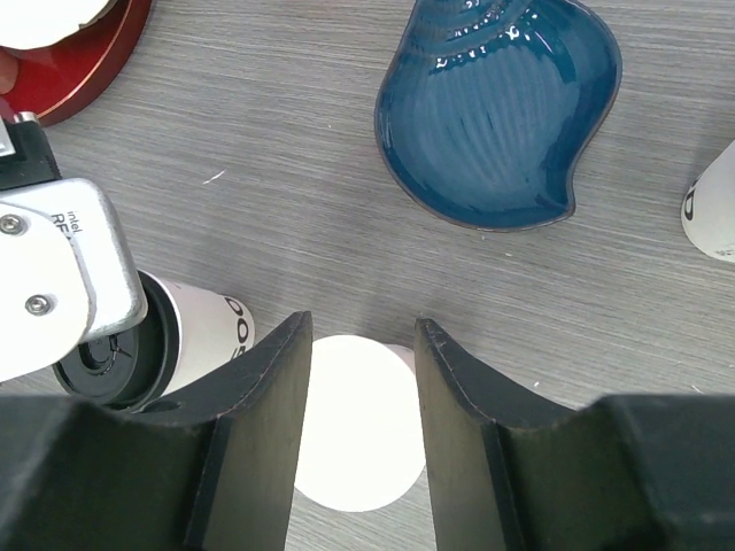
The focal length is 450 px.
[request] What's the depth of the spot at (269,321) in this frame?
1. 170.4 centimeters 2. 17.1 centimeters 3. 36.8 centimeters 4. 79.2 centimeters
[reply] 3. 36.8 centimeters
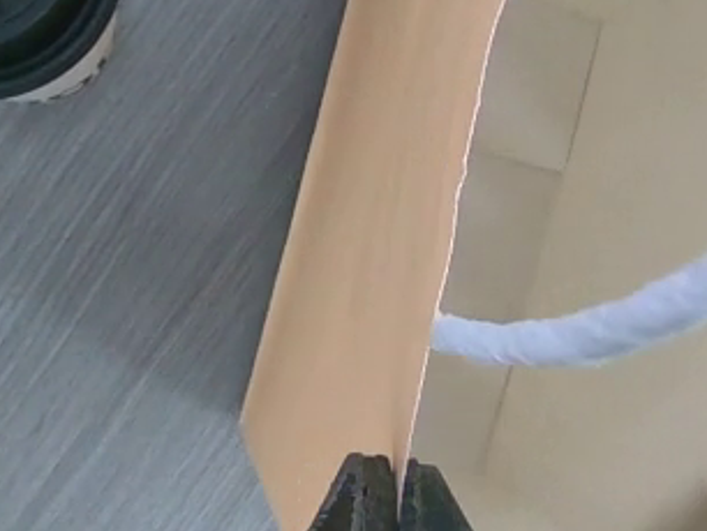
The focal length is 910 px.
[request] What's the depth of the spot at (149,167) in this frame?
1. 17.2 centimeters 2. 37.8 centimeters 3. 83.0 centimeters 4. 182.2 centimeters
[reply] 2. 37.8 centimeters
